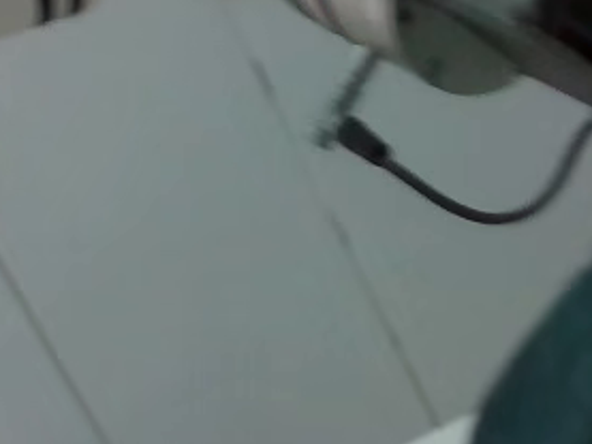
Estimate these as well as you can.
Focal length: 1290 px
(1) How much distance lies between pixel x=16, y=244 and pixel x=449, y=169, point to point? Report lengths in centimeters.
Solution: 53cm
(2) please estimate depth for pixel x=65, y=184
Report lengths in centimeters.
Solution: 155cm
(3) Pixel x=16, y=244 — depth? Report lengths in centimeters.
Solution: 156cm
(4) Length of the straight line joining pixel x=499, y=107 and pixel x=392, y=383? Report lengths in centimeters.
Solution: 36cm
